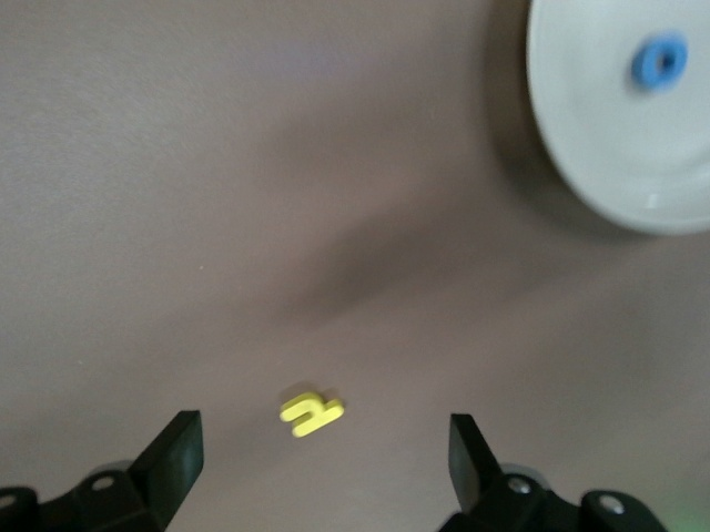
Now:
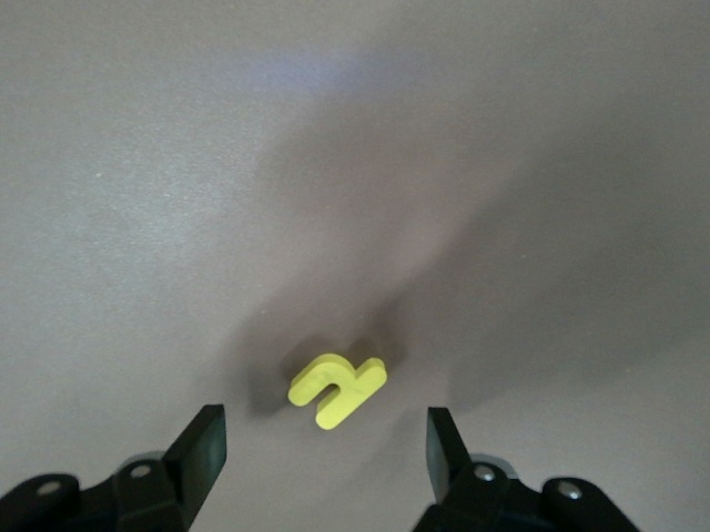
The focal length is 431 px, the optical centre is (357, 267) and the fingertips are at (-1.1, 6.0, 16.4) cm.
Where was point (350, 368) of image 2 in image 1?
[321, 404]
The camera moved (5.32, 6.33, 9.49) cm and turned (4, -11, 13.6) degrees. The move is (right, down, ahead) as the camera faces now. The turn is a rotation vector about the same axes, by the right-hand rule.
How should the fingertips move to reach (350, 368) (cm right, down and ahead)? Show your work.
Match in image 1: (321, 404)
Lens distortion: small
Corrected for the turn = (321, 404) rotated by (-4, 11, -13.6) degrees = (442, 434)
Parallax in x = 442 − 350 = 92 px
Pixels from centre = 442 − 357 = 85 px
Depth = (focal length × move right − pixels from centre × move ahead) / parallax = (431 × 5.32 − 85 × 9.49) / 92 = (2292.92 − 806.65) / 92 = 1486.27 / 92 = 16.2 cm
Right of the camera = (x − centre x) × depth / focal length = (350 − 357) × 16.2 / 431 = -0.3 cm
Down from the camera = (y − centre y) × depth / focal length = (368 − 267) × 16.2 / 431 = 3.8 cm
Offset = (right, down, depth) − fingertips = (-0.3, 3.8, 16.2) − (-1.1, 6.0, 16.4) = (0.8, -2.2, -0.2) cm
Between the fingers? no
